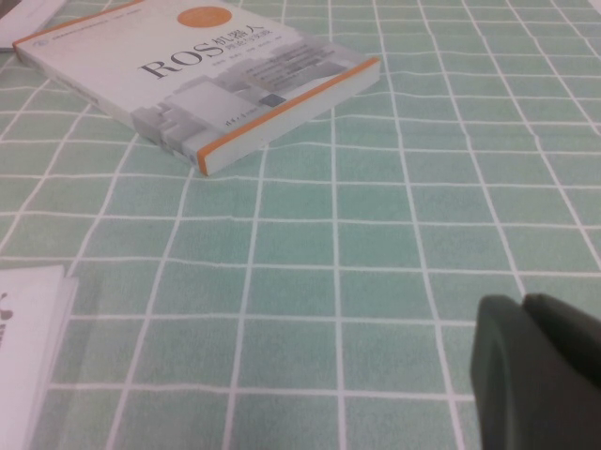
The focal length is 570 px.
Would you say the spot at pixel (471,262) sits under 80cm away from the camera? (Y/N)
Y
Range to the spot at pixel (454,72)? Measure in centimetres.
47.3cm.
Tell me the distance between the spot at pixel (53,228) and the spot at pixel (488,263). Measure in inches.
9.6in or so.
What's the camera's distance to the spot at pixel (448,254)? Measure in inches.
12.2in from the camera.
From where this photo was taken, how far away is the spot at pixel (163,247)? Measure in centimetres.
That's 31.5cm.
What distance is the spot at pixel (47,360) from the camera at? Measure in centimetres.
Around 25.0cm.
